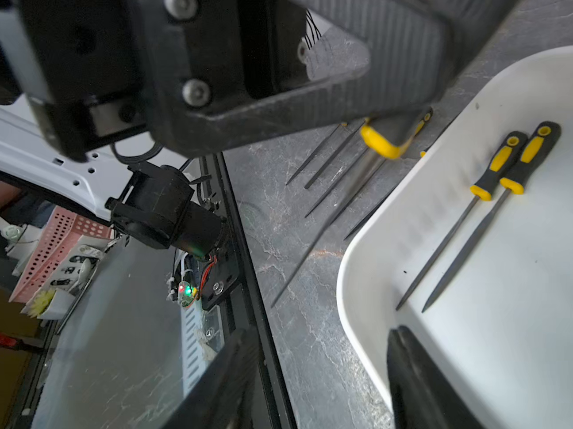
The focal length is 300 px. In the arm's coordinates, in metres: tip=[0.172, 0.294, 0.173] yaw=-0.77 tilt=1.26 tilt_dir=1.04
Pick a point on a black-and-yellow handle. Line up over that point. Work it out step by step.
Black-and-yellow handle: at (546, 135)
Spot straight below the gripper: (468, 399)
Offset right in the picture ≈ 0.111 m
Offset up in the picture ≈ 0.152 m
Picture right, in the arm's axes = (cos(yaw), sin(yaw)) = (cos(-0.77), sin(-0.77)) = (0.718, -0.696)
Picture up, in the arm's axes = (-sin(yaw), cos(yaw)) = (0.696, 0.718)
Move = offset right × picture right + offset up × picture up = 0.111 × (0.718, -0.696) + 0.152 × (0.696, 0.718) = (0.185, 0.032) m
New position = tip + move = (0.172, 0.294) + (0.185, 0.032) = (0.357, 0.326) m
Distance to move = √(0.185² + 0.032²) = 0.188 m
Lined up to begin with (within 0.02 m)? 0.188 ≥ 0.02, so no
